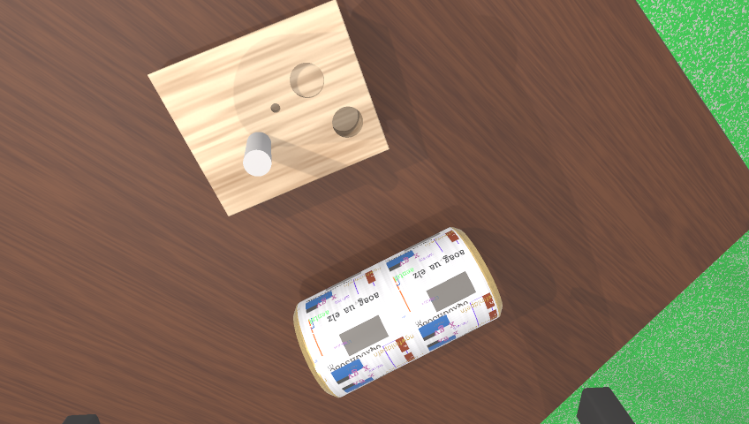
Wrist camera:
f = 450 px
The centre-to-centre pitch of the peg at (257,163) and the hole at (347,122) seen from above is 5 cm.
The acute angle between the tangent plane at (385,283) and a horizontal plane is 69°.
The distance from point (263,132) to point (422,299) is 13 cm.
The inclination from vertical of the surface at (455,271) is 43°.
